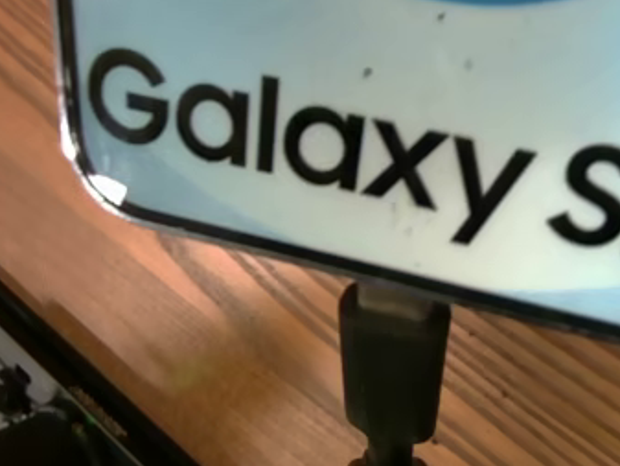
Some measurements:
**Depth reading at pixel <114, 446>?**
12.8 inches.

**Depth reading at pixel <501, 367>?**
8.8 inches.

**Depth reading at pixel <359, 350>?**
3.1 inches.

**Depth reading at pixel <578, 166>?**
1.8 inches.

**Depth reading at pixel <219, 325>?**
12.1 inches.

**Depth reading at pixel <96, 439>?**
12.9 inches.

